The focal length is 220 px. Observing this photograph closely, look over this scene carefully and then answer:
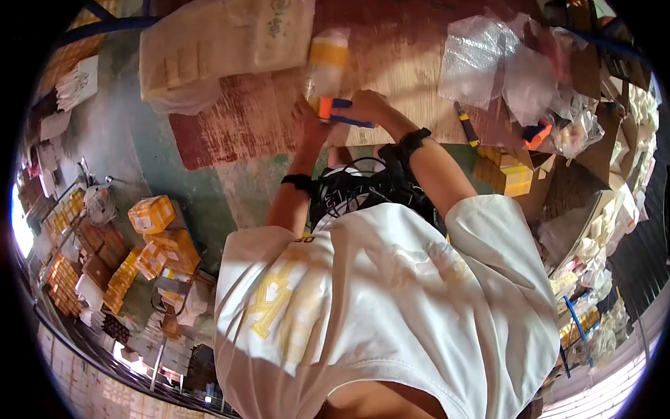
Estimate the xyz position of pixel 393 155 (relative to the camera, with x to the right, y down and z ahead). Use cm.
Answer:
(11.1, -10.5, 40.1)

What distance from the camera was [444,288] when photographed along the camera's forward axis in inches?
8.59

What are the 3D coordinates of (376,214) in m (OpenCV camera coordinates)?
(0.067, 0.007, 0.349)

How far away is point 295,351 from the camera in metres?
0.189

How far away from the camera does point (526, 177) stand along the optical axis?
915 mm

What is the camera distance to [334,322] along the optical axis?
0.210m

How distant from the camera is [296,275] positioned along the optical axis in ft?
0.954

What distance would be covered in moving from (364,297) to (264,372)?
0.458 feet

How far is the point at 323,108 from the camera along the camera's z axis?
50.6 centimetres

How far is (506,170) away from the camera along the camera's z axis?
1013 mm

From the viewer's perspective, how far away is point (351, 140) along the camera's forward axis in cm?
65.6

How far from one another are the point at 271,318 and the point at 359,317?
0.358 feet

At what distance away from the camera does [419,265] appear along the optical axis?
0.251m

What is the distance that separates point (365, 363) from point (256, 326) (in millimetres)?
135

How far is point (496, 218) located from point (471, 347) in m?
0.207

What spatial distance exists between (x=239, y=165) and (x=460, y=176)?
1.440 metres

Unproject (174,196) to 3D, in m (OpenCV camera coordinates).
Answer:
(-1.423, -0.122, 1.558)

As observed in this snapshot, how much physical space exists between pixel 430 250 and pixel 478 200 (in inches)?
5.24

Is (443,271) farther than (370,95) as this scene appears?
No
